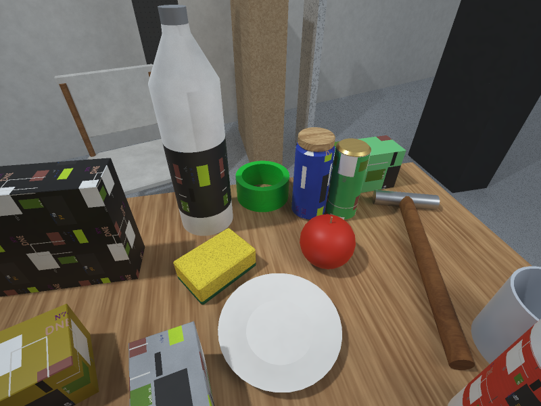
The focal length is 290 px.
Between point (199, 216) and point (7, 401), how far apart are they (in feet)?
0.914

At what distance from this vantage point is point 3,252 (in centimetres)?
34.8

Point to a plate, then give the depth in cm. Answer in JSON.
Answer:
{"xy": [280, 332], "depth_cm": 35.4}

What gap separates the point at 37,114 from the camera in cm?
210.8

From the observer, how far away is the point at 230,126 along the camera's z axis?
2862 millimetres

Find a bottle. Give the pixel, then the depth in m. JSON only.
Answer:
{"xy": [191, 125], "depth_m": 0.363}

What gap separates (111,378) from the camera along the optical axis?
317 millimetres

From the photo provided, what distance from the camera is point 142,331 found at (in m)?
0.358

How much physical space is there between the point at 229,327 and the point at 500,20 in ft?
6.890

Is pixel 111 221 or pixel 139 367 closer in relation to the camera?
pixel 139 367

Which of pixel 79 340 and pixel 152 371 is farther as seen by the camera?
pixel 79 340

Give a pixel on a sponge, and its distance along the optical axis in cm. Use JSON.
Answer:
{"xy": [215, 264], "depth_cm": 39.2}

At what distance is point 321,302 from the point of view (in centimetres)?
37.3

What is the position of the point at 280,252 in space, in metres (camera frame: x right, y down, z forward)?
(0.016, 0.077, 0.457)

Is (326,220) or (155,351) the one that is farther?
(326,220)

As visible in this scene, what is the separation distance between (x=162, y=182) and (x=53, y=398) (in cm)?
115.9

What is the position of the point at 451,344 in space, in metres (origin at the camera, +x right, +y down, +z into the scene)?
(0.201, 0.157, 0.327)

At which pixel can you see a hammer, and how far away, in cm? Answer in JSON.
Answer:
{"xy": [431, 273], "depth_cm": 39.8}

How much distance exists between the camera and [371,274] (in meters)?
0.426

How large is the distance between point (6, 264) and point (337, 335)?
40.8 centimetres

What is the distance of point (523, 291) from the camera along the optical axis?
34.5cm
